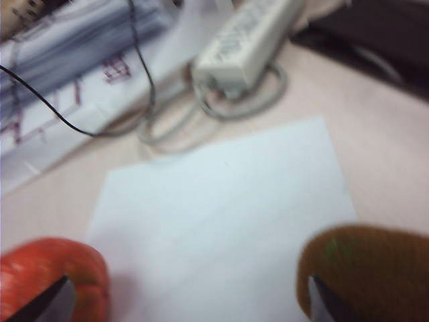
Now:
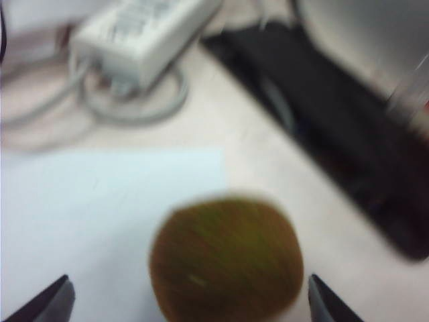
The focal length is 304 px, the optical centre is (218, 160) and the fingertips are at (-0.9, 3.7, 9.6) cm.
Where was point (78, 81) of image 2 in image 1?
[201, 98]
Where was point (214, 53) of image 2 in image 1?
[305, 43]
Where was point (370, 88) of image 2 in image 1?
out of view
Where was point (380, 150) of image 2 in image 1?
out of view
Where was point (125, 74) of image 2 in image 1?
[234, 83]
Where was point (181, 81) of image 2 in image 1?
[280, 74]
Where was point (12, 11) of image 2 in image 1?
[152, 68]
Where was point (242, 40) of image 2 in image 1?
[329, 23]
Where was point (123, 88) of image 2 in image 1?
[233, 93]
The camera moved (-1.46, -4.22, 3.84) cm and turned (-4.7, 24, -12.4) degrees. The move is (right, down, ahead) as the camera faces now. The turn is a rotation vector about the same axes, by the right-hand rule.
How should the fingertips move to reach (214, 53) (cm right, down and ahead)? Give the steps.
Match in image 1: (305, 43)
Lens distortion: small
Without the rotation = (305, 43) rotated by (4.7, -24, 12.4) degrees = (202, 27)
Disparity in y = 27 - 53 = -26 px
Pixels from centre = 27 - 160 = -133 px
Depth = (focal length * move down - pixels from centre * move ahead) / disparity = (304 * (-4.22) - (-133) * 3.84) / (-26) = (-1282.88 - (-510.72)) / (-26) = -772.16 / (-26) = 29.7 cm
Right of the camera = (x - centre x) * depth / focal length = (214 - 218) * 29.7 / 304 = -0.4 cm
Down from the camera = (y - centre y) * depth / focal length = (53 - 160) * 29.7 / 304 = -10.5 cm
Offset = (right, down, depth) - fingertips = (-0.4, -10.5, 29.7) - (-0.9, 3.7, 9.6) = (0.5, -14.2, 20.1) cm
Between the fingers? no
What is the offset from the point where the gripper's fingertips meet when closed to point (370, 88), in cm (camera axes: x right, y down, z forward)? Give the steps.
Match in image 1: out of view, so can't triangulate
Depth ~ 28.0 cm
Right of the camera ~ 13.9 cm
Down from the camera ~ -6.5 cm
Offset = (right, down, depth) - fingertips = (13.9, -6.5, 28.0) - (-0.9, 3.7, 9.6) = (14.8, -10.2, 18.4) cm
Between the fingers? no
